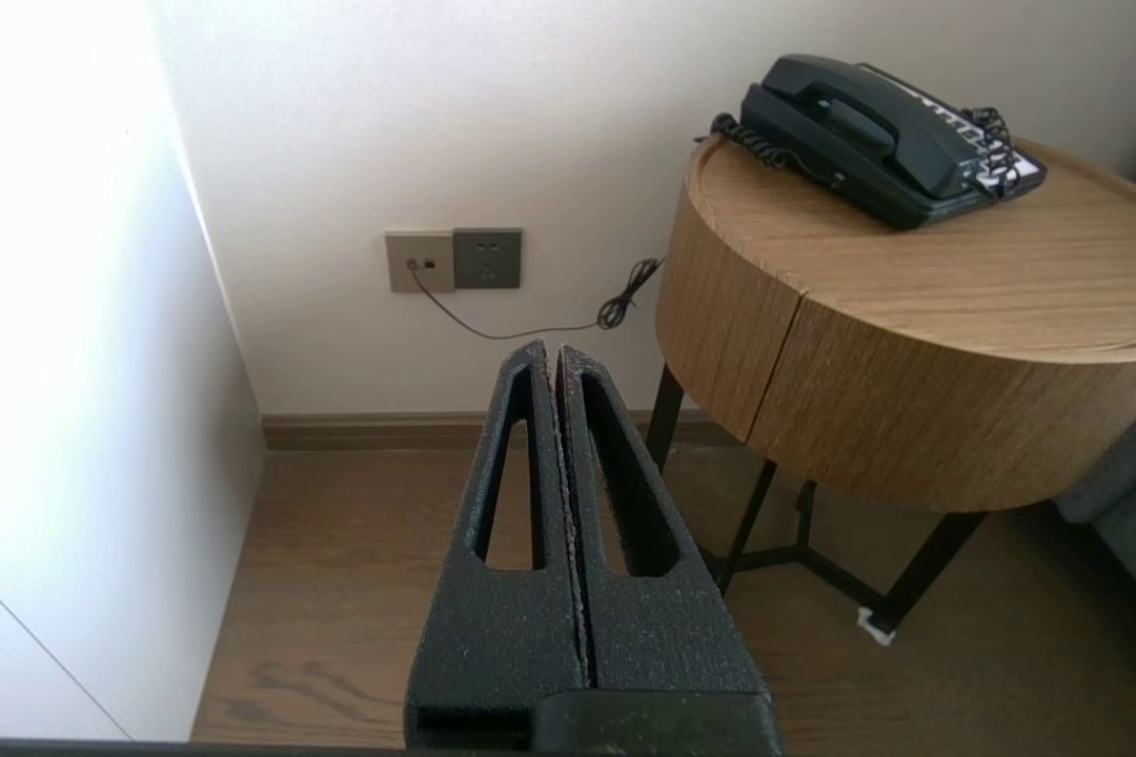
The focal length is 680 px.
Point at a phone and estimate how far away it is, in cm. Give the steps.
Position in the image: (918, 159)
Edge pixels: (745, 98), (1021, 194)
Span in pixels = sqrt((1021 - 745)^2 + (194 - 98)^2) = 292 px
Actual span: about 23.2 cm
Depth = focal length * actual span / span in pixels = 680 * 23.2 / 292 = 54.0 cm
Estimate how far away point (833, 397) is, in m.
0.49
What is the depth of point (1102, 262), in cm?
50.6
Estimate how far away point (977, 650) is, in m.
0.98
